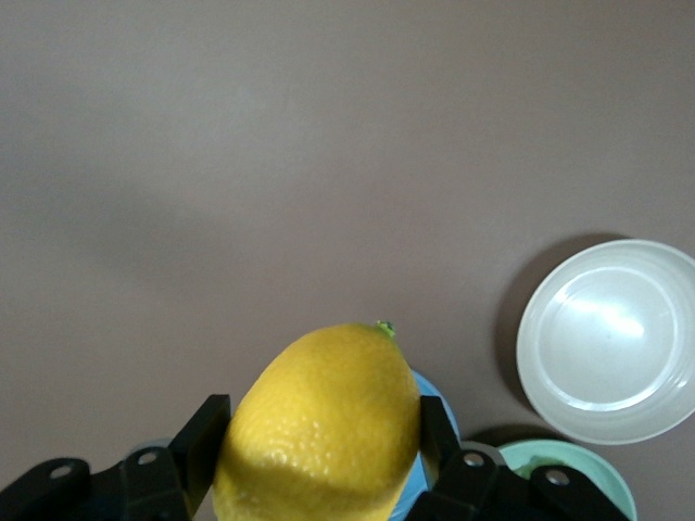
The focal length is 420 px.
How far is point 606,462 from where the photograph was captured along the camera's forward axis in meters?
0.408

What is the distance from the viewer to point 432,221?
0.399 m

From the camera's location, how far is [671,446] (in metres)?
0.428

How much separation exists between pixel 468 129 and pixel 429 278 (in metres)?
0.143

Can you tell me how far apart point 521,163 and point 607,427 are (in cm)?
27.1

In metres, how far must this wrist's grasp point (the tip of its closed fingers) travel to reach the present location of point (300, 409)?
0.049

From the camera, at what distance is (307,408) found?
12.0cm

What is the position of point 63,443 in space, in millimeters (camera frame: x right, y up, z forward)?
(-295, -183, 428)

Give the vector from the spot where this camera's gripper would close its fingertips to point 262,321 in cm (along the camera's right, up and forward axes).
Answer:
(-7.6, 0.7, 24.8)

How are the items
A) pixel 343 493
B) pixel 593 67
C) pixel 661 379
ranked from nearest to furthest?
pixel 343 493 < pixel 593 67 < pixel 661 379

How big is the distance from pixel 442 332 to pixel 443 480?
0.319m

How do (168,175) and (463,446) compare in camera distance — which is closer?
(463,446)

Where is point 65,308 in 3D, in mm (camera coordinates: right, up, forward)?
(-280, -43, 410)

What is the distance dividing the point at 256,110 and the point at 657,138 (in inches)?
14.69

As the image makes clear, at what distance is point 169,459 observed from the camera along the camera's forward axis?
0.110 m

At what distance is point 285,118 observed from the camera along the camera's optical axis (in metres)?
0.387

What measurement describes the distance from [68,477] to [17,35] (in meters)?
0.443

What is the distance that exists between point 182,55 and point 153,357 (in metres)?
0.288

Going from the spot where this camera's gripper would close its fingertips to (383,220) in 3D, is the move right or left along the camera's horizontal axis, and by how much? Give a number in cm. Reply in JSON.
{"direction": "right", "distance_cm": 4.1}

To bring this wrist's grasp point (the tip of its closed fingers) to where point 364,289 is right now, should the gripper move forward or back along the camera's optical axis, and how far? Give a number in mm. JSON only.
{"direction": "forward", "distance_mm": 244}

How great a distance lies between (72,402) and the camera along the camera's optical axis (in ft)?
1.387

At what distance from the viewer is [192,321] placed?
0.412 meters

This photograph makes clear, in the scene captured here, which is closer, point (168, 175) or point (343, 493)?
point (343, 493)

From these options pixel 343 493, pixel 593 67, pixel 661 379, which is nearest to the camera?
pixel 343 493

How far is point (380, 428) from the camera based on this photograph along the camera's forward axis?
0.393 feet

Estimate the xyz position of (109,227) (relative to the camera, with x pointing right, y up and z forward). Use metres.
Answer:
(-0.231, 0.036, 0.400)

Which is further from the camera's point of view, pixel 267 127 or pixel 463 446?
pixel 267 127
